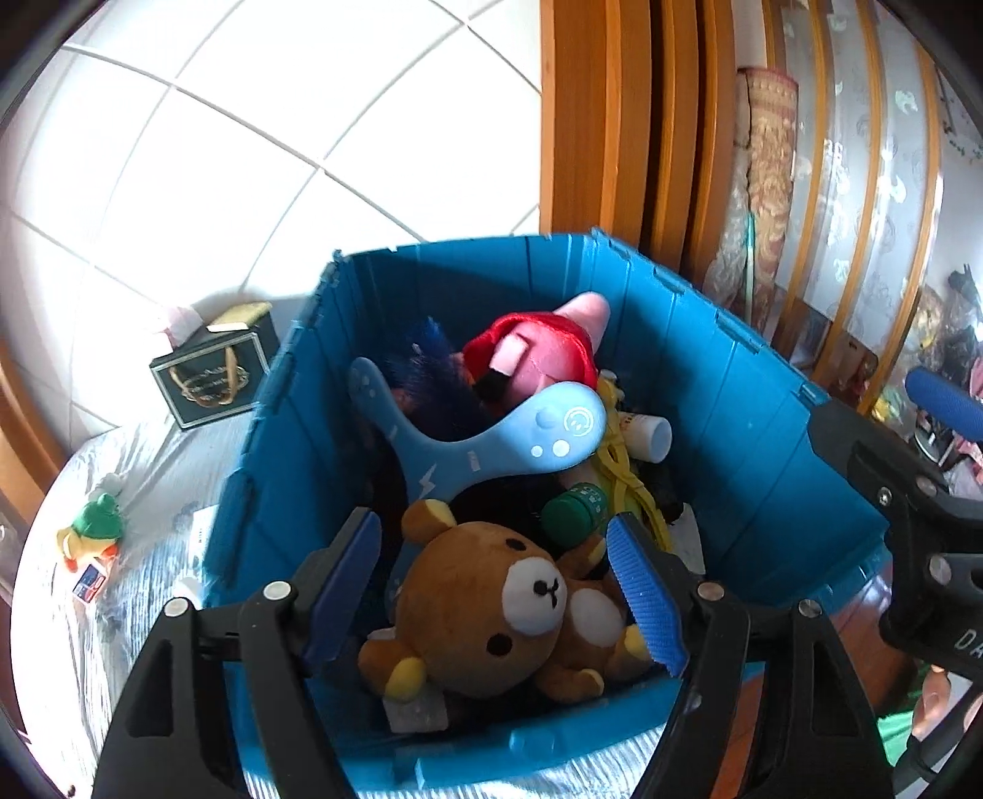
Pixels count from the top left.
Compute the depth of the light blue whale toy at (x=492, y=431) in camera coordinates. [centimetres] Roughly 26.6 cm
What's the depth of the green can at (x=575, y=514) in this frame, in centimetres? Roughly 27.6 cm
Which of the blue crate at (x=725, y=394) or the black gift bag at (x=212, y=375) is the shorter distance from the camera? The blue crate
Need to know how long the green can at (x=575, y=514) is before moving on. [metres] Roughly 0.057 m
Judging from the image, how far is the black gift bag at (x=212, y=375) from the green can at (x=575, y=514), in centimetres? Roughly 70.9 cm
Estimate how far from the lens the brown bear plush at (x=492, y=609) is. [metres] Roughly 0.195 m
